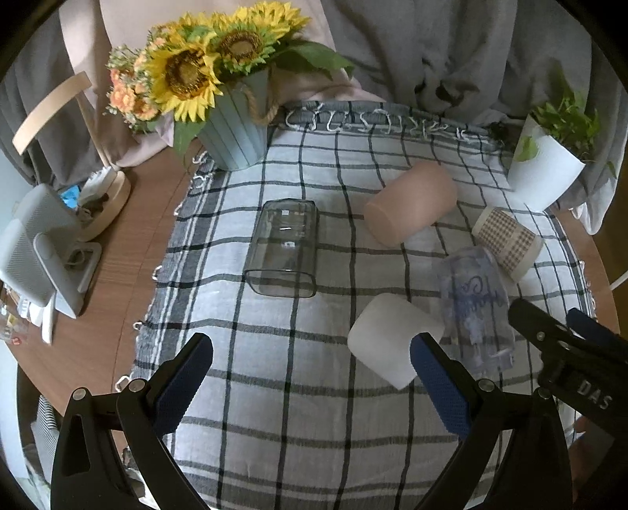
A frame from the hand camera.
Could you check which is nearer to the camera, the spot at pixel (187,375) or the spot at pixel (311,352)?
spot at pixel (187,375)
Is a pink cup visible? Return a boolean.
True
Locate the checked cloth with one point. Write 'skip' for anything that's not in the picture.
(298,392)
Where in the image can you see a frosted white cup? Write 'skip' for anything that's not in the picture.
(393,339)
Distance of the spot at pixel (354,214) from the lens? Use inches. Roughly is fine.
12
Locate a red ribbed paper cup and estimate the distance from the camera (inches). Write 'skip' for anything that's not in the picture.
skip
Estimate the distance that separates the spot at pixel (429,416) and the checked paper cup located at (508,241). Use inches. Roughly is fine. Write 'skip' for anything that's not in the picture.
9
